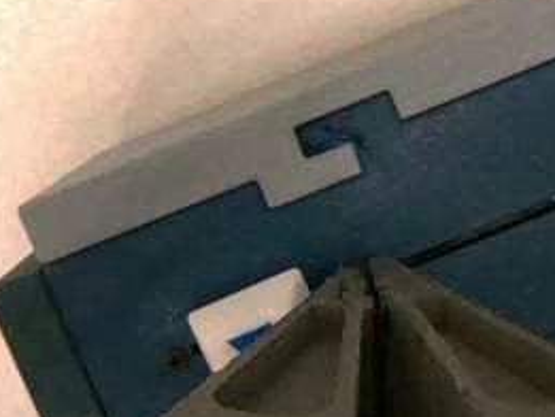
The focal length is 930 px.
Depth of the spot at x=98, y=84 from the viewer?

Judging by eye, the spot at x=98, y=84 is 23.2 cm from the camera.

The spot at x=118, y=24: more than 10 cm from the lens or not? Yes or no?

Yes

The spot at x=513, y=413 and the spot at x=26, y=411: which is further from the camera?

Out of the spot at x=513, y=413 and the spot at x=26, y=411, the one further from the camera is the spot at x=26, y=411.

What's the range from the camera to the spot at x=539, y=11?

Measured from the camera, the spot at x=539, y=11 is 14.4 cm away.

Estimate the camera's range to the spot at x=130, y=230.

The depth of the spot at x=130, y=230 is 14.9 cm.

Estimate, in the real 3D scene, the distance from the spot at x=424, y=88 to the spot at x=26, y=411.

The spot at x=424, y=88 and the spot at x=26, y=411 are 15.0 cm apart.

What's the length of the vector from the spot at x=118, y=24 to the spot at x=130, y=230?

The distance from the spot at x=118, y=24 to the spot at x=130, y=230 is 9.6 cm.

